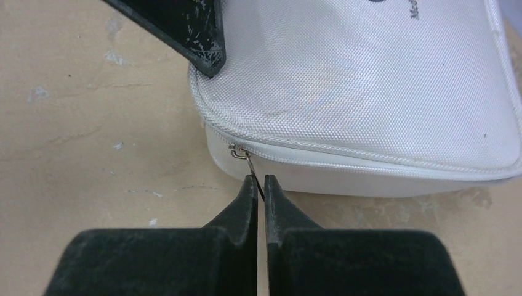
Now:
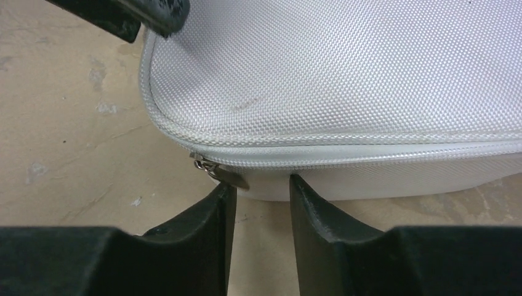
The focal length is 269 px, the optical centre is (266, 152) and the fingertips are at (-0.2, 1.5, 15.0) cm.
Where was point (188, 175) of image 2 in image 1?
[167, 137]
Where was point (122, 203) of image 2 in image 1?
[105, 143]
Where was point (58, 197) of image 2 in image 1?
[53, 121]
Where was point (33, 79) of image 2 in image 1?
[52, 9]
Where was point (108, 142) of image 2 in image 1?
[108, 88]
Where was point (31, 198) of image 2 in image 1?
[28, 114]
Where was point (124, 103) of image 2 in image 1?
[131, 59]
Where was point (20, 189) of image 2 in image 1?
[21, 104]
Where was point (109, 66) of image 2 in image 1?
[126, 21]
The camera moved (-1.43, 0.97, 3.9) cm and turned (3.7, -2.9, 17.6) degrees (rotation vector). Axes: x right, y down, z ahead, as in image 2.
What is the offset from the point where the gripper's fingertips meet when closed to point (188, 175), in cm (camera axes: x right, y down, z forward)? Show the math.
Match in image 1: (167, 137)
Lens distortion: small
Corrected for the turn = (167, 137) rotated by (-3.7, 2.9, -17.6) degrees = (185, 182)
Parallax in y = 182 − 175 = 7 px, too small to triangulate
Depth by eye ≈ 19.7 cm
Right of the camera = (x − centre x) × depth / focal length = (188 − 266) × 19.7 / 269 = -5.7 cm
Down from the camera = (y − centre y) × depth / focal length = (175 − 152) × 19.7 / 269 = 1.7 cm
From the fingertips = (right, down, depth) − fingertips = (-5.7, 1.7, 19.7) − (-0.2, 1.5, 15.0) = (-5.5, 0.2, 4.7) cm
If I closed now, would that point be between the fingertips? no
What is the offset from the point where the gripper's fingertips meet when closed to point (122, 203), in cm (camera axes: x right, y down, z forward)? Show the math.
Match in image 1: (105, 143)
Lens distortion: small
Corrected for the turn = (105, 143) rotated by (-3.7, 2.9, -17.6) degrees = (129, 206)
Parallax in x = 129 − 122 = 7 px, too small to triangulate
Depth by eye ≈ 19.0 cm
Right of the camera ≈ -10.3 cm
Down from the camera ≈ 3.7 cm
From the fingertips = (right, down, depth) − fingertips = (-10.3, 3.7, 19.0) − (-0.2, 1.5, 15.0) = (-10.1, 2.2, 4.0) cm
If I closed now, would that point be between the fingertips? no
